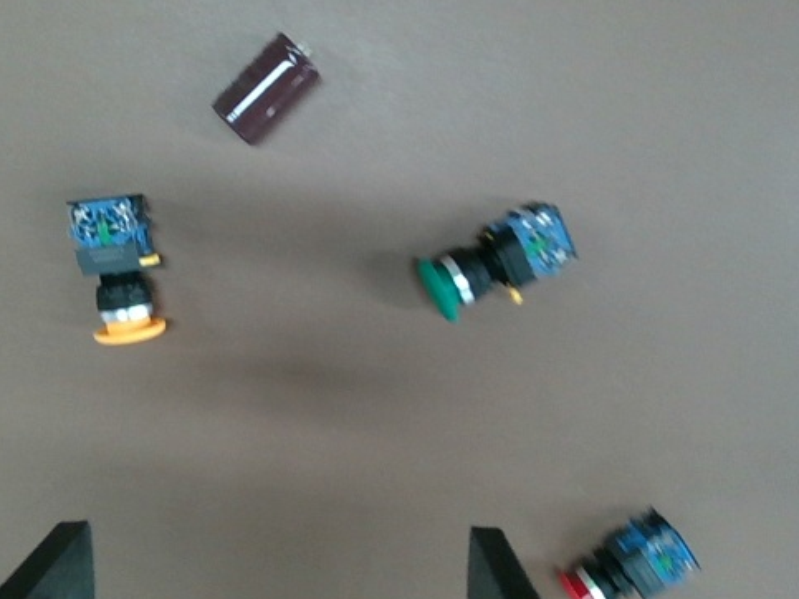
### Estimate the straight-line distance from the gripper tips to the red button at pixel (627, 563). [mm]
approx. 317 millimeters

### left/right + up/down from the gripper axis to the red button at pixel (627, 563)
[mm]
right by 198 millimeters, down by 125 millimeters

